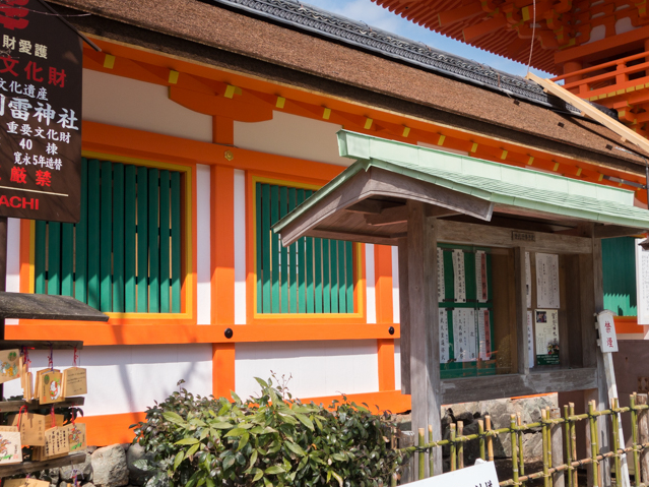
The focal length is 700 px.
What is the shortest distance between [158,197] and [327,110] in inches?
63.0

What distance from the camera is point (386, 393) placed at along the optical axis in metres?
6.86

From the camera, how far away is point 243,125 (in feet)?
20.6

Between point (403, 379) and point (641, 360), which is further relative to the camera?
point (641, 360)

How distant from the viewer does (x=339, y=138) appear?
383 centimetres

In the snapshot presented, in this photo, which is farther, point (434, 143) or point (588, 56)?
point (588, 56)

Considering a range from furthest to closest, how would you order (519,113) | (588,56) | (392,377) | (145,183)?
(588,56), (519,113), (392,377), (145,183)

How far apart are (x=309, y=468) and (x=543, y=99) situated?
8.36m

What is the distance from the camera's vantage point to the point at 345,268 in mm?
6865

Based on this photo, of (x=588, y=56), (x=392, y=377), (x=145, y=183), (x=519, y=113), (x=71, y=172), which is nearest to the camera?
(x=71, y=172)

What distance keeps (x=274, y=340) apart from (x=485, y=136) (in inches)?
115

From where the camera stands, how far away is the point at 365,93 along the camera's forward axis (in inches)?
236

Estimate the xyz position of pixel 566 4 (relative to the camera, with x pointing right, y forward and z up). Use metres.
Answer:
(4.50, 12.70, 4.45)

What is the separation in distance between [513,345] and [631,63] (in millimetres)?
9798

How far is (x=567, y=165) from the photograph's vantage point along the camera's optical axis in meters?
8.42

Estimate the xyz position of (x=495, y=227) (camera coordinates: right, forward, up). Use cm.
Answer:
(116, 465, 11)

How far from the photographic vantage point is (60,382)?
3.26 metres

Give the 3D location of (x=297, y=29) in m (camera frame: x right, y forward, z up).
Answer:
(-0.27, 7.25, 2.20)

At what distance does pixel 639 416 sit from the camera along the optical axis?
5.57 metres

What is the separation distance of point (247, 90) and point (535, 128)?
3.80m

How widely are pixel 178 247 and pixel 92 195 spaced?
804mm

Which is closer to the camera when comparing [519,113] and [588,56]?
[519,113]

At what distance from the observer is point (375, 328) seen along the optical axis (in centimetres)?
685
